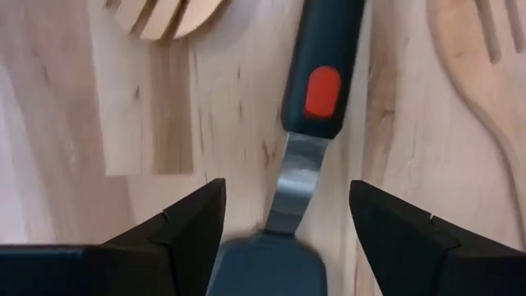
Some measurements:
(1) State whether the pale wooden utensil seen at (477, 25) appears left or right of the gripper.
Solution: Right.
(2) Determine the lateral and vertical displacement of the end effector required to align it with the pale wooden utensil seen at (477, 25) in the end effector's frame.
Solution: 3.6 in right, 2.7 in up.
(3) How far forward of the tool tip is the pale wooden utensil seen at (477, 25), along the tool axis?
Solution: 1.6 in.
